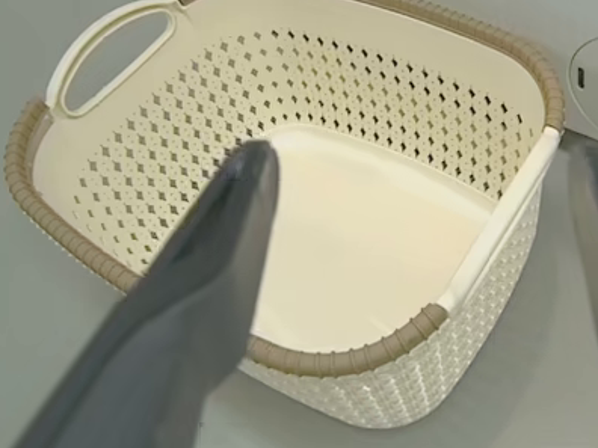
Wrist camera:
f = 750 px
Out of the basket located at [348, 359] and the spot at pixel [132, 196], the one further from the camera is the spot at pixel [132, 196].
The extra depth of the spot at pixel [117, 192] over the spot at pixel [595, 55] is 7.0 centimetres.
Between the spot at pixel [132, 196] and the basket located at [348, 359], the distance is 23.2 centimetres.
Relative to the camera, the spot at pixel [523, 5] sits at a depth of 45.4 centimetres.
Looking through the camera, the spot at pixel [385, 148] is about 56.7 centimetres away.
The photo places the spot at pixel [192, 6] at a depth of 51.5 centimetres.
